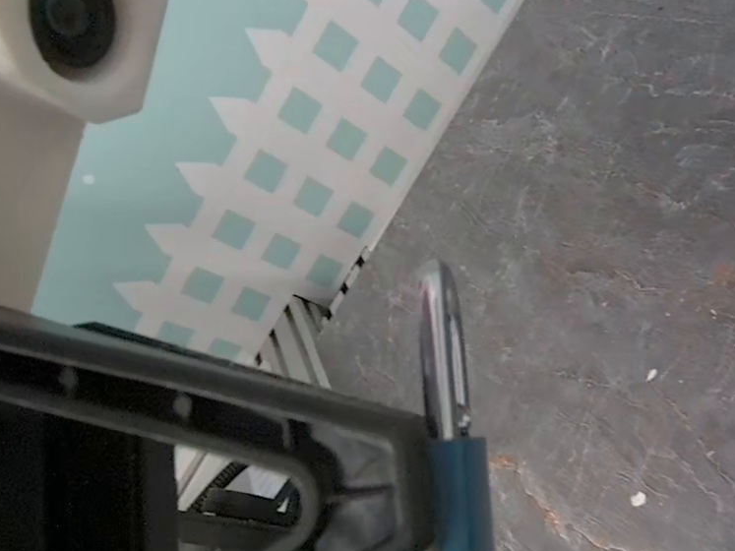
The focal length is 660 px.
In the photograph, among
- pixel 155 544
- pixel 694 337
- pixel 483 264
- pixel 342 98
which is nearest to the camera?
pixel 155 544

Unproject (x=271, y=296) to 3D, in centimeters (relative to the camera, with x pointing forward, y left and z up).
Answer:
(69.1, 9.0, -2.2)

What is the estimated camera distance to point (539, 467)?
1.185 feet

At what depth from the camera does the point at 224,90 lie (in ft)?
1.932

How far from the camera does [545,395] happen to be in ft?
1.235

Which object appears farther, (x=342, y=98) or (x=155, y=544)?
(x=342, y=98)

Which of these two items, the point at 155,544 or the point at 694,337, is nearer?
the point at 155,544

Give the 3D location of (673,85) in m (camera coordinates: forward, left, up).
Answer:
(0.377, -0.183, 0.106)

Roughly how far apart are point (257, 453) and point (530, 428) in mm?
317

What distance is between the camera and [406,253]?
1.813 feet

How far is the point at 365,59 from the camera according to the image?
0.609 metres

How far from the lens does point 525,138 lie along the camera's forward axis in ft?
1.560

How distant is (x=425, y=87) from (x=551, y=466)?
1.279 ft

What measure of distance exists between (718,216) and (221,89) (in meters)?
0.416

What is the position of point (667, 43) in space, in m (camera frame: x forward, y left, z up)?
(0.392, -0.186, 0.133)

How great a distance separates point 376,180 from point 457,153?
138 millimetres

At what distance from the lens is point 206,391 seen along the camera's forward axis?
0.288 ft

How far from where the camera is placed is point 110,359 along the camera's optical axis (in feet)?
0.297

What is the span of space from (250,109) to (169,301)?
18.8 cm

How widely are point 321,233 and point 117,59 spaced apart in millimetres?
524

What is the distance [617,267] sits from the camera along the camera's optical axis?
36.4 cm

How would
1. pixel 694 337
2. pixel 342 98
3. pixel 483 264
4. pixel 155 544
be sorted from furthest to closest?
1. pixel 342 98
2. pixel 483 264
3. pixel 694 337
4. pixel 155 544

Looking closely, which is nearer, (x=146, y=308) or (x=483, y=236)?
(x=483, y=236)
